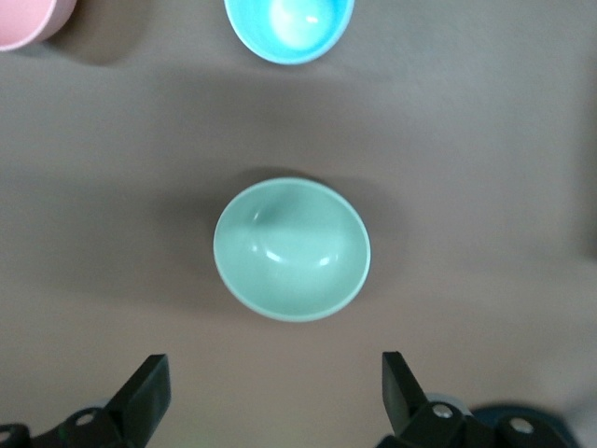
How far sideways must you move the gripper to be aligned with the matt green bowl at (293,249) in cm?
right by 0.5
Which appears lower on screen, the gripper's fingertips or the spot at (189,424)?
The spot at (189,424).
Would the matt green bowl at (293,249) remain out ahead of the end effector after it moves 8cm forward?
Yes.
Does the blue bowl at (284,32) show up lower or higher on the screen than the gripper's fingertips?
Higher.
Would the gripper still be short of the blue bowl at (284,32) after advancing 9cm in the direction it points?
Yes.
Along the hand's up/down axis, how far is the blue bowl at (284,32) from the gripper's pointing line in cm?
up by 19.6
